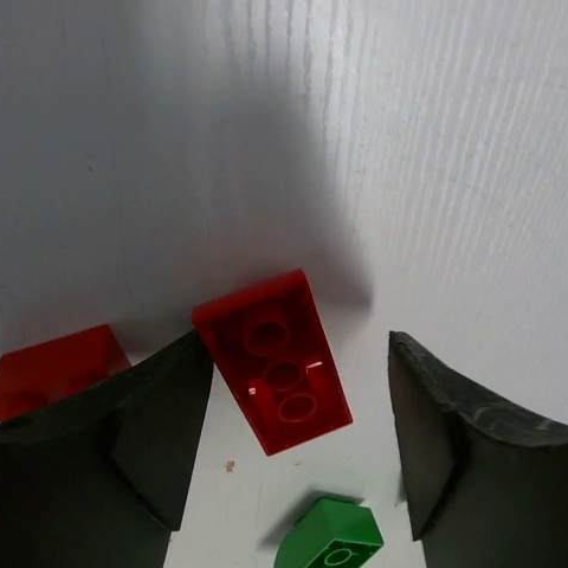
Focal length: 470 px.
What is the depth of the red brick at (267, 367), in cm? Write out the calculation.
Physical size ≈ 3.2 cm
Opposite edges: (227, 384), (327, 344)
Size in the image = √((327 − 227)² + (384 − 344)²) = 108 px
Distance from the camera = focal length × physical size ÷ size in the image = 470 × 3.2 ÷ 108 = 13.9 cm
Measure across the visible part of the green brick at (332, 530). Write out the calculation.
Physical size ≈ 4.2 cm
Opposite edges: (290, 530), (379, 530)
Size in the image = 379 − 290 = 89 px
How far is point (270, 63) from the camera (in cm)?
11.2
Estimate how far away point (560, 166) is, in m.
0.152
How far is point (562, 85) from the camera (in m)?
0.136
